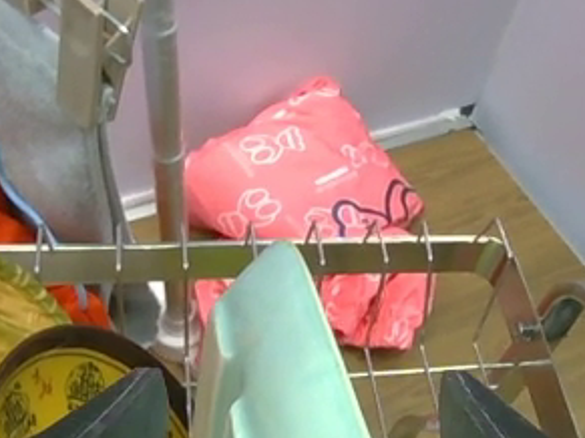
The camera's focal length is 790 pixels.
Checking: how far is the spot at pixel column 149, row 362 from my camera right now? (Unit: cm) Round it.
34 cm
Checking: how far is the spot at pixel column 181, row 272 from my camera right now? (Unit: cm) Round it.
38 cm
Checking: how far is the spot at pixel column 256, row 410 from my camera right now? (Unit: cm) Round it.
24 cm
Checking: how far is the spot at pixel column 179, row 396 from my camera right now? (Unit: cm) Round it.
35 cm
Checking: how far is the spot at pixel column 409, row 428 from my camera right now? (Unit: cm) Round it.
59 cm
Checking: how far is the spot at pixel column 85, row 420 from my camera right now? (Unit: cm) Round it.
12 cm
